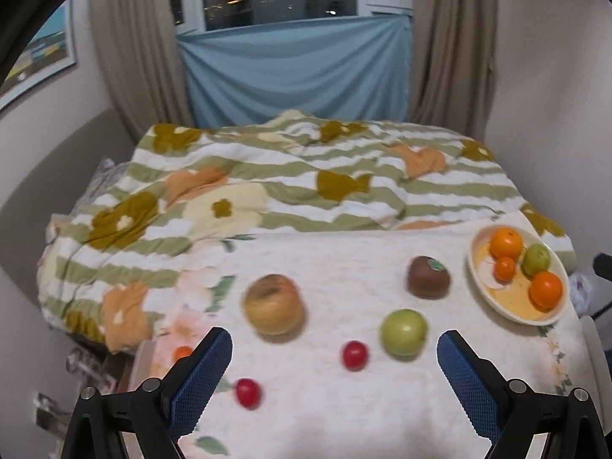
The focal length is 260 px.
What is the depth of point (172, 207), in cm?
75.7
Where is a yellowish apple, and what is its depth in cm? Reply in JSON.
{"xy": [273, 304], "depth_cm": 27.4}
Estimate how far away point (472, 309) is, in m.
0.323
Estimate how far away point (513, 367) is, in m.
0.260
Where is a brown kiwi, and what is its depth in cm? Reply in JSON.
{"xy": [429, 276], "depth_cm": 31.9}
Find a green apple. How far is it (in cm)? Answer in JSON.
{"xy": [402, 331], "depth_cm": 26.4}
